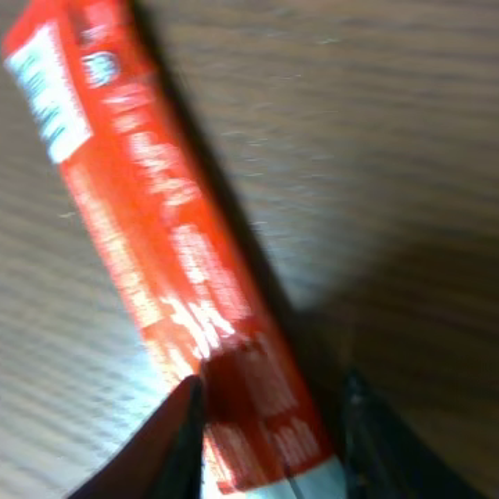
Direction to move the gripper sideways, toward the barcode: left.
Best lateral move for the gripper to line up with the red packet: left.
